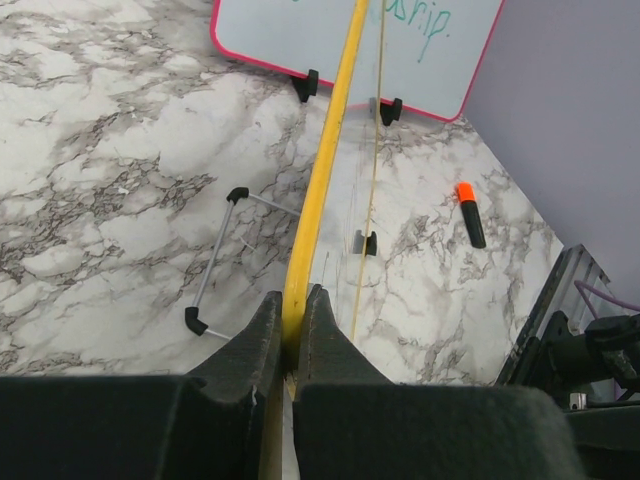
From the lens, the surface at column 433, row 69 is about 0.637 meters away.
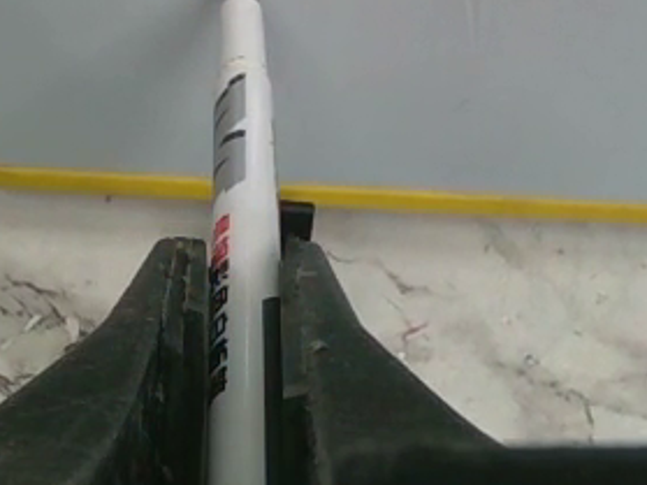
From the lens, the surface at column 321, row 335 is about 0.105 meters away.
